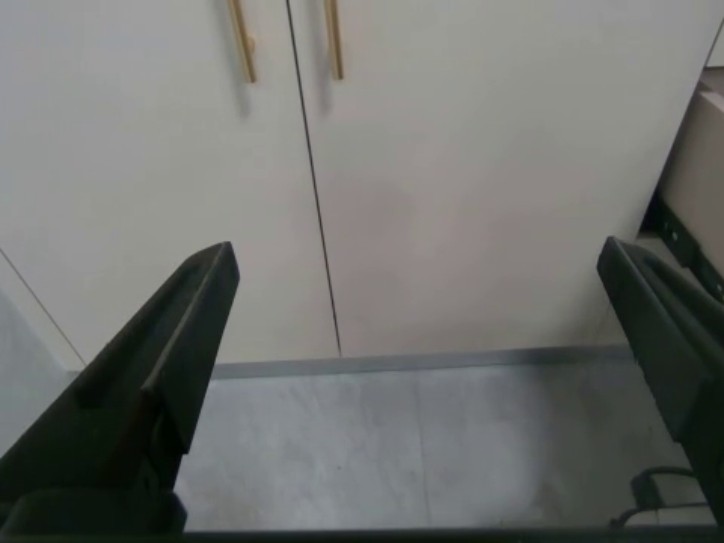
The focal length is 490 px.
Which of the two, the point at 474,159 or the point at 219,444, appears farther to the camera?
the point at 219,444

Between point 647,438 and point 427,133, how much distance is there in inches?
23.78

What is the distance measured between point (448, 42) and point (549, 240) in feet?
0.964

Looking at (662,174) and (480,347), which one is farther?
(480,347)

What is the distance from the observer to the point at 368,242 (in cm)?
62.6

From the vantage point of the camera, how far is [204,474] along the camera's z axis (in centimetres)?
75.1

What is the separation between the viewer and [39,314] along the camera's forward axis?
2.195 ft

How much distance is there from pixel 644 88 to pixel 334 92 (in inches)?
12.56

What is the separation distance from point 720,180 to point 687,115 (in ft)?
0.303

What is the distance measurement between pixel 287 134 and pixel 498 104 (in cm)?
22.0

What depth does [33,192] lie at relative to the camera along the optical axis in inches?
21.51

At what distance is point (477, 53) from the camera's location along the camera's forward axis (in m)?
0.470

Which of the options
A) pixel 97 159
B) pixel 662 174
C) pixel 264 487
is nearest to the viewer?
pixel 97 159

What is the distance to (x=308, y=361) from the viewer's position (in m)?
0.827

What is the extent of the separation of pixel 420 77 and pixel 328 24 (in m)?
0.104

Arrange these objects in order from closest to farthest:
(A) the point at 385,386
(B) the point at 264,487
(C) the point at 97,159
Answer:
(C) the point at 97,159
(B) the point at 264,487
(A) the point at 385,386

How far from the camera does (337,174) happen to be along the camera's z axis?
1.823 ft

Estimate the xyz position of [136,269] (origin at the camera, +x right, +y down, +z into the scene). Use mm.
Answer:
(-281, -3, 630)

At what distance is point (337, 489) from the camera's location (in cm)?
72.6

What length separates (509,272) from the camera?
672 mm

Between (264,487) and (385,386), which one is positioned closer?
(264,487)

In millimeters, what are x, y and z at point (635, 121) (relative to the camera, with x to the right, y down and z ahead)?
(296, -163, 525)

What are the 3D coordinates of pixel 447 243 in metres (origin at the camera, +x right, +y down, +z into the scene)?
(0.109, -0.036, 0.634)
